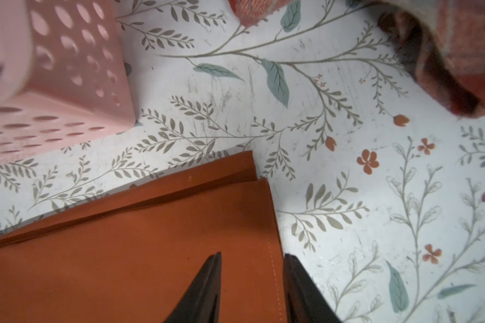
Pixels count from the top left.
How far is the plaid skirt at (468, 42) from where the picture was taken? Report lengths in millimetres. Estimated at 115 mm.
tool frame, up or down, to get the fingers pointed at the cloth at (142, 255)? Move the gripper down.
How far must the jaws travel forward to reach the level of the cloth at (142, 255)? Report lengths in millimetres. About 35 mm.
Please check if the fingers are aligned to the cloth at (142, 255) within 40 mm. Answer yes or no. no
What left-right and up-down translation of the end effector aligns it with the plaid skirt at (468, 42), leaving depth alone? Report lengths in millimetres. I'd say 132 mm right and 98 mm up.
